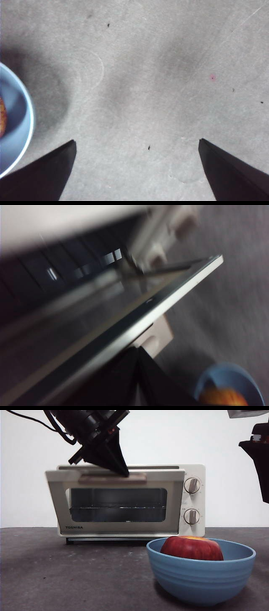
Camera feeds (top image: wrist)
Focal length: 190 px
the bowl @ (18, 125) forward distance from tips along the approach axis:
3.1 in
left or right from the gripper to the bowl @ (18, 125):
left
